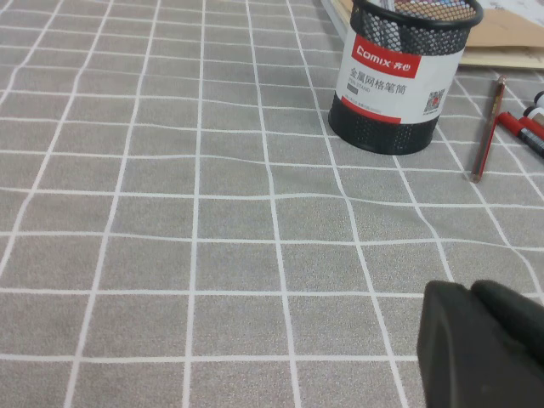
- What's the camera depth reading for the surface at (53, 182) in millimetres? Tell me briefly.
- 334 mm from the camera.
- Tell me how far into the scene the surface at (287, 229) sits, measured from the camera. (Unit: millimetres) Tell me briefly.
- Roughly 306 mm.
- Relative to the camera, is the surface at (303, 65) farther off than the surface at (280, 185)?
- Yes.
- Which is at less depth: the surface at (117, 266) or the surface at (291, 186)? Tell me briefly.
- The surface at (117, 266), it seems.
